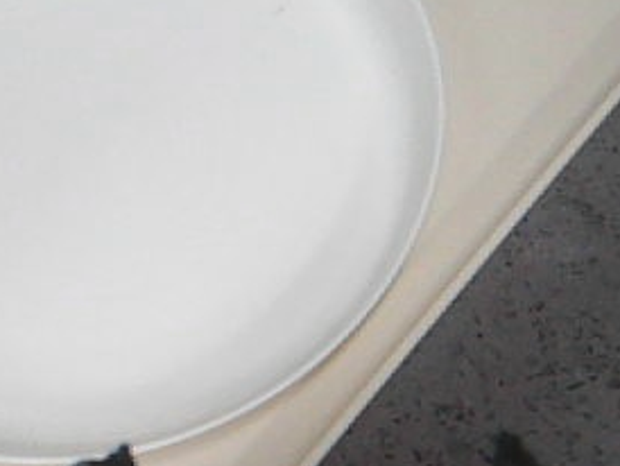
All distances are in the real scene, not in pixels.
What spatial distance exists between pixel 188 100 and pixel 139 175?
0.026 metres

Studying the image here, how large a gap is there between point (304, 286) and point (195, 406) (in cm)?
4.1

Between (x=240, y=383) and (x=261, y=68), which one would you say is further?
(x=261, y=68)

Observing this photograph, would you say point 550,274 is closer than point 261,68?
Yes

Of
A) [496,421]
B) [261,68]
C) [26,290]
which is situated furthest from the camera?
[261,68]

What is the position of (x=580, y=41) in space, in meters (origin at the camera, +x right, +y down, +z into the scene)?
(0.074, -0.052, 0.309)

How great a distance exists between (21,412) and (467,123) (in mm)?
138

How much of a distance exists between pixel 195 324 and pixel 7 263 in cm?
5.4

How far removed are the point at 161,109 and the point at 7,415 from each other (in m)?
0.093

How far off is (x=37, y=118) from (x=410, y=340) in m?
0.123

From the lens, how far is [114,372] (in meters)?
0.276

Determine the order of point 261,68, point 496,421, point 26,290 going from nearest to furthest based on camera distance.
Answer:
point 496,421, point 26,290, point 261,68

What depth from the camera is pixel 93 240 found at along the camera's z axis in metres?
0.292

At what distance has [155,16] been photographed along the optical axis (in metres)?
0.323

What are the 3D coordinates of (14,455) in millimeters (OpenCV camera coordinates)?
(-69, 52, 257)

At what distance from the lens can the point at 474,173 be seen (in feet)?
0.964

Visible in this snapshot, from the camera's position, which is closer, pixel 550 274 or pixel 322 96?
pixel 550 274

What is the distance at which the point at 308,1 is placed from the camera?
31.9 cm

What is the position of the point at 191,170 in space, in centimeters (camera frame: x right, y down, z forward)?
(-3.2, -1.7, 30.0)

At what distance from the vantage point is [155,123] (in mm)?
307

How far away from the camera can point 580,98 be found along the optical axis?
0.987 ft

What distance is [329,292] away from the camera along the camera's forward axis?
0.910ft

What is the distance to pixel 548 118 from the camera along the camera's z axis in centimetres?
29.9
